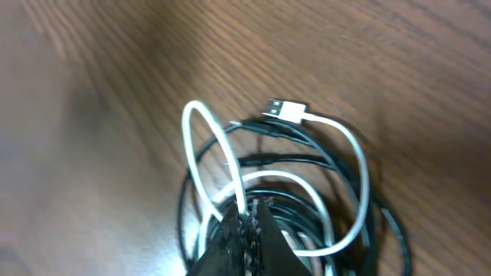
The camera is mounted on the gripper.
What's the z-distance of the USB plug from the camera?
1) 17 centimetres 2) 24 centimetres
1) 17 centimetres
